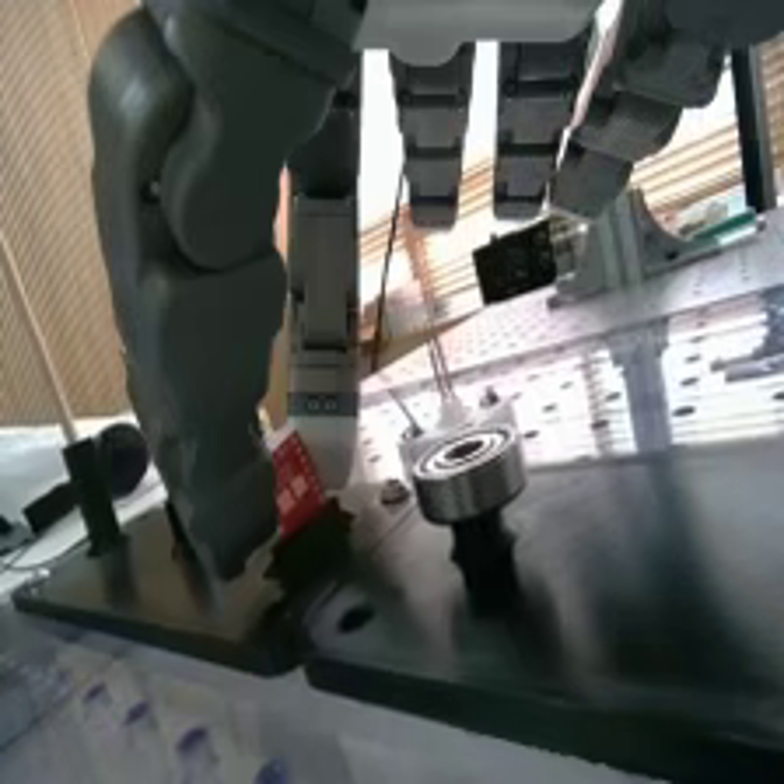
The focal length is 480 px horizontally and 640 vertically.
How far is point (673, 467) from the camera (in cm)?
10.4
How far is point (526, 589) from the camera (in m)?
0.09
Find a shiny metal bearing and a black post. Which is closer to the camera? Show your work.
Shiny metal bearing: at (474, 470), depth ≈ 9.4 cm
Black post: at (747, 68), depth ≈ 150.3 cm
Comparison: 9.4 < 150.3
Closer: shiny metal bearing
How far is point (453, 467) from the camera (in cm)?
9.9
